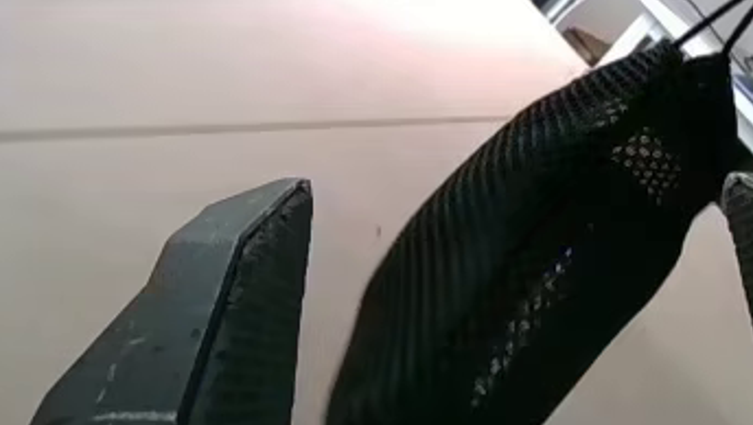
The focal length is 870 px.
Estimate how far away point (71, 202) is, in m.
0.255
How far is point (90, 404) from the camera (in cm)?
6.3
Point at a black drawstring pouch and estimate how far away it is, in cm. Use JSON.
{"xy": [519, 268], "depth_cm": 14.5}
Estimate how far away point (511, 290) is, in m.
0.144
